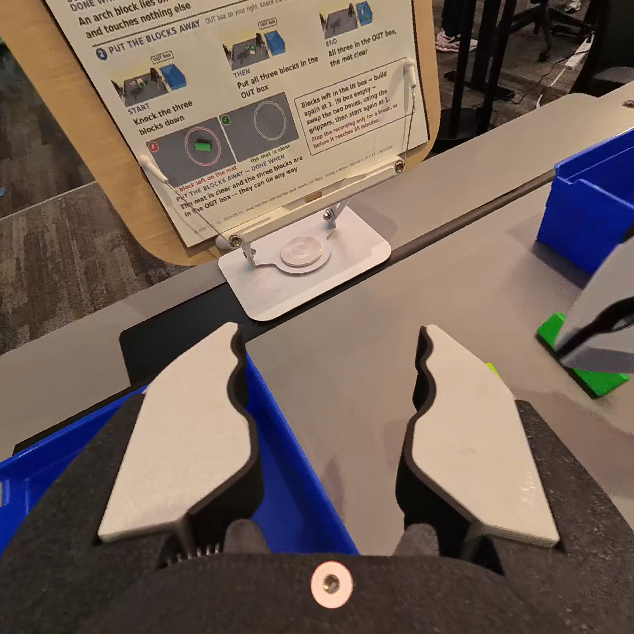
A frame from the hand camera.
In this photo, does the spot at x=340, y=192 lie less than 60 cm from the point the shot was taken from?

yes

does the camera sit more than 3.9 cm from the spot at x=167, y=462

yes

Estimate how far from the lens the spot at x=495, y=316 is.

approximately 39.8 cm

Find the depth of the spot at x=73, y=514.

approximately 6.1 cm

